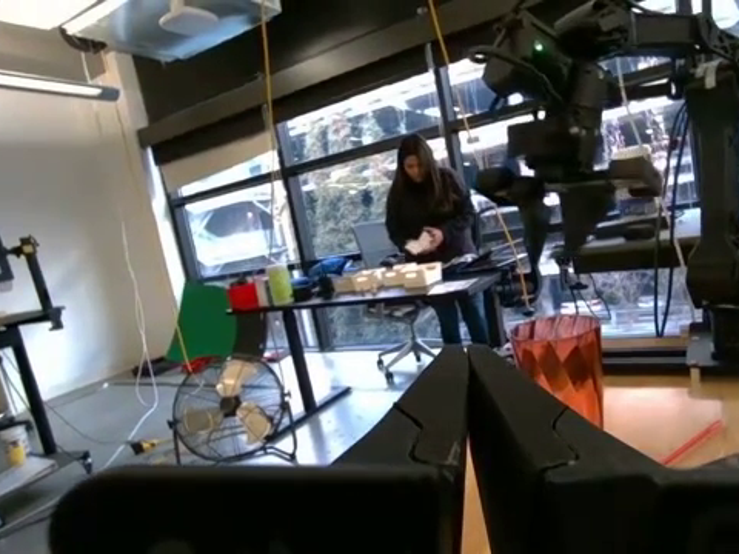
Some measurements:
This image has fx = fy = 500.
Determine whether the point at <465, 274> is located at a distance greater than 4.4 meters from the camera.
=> No
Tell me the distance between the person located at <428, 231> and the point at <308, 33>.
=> 2.13 meters
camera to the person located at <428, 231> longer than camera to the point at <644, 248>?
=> Yes
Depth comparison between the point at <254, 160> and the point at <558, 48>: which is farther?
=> The point at <254, 160>
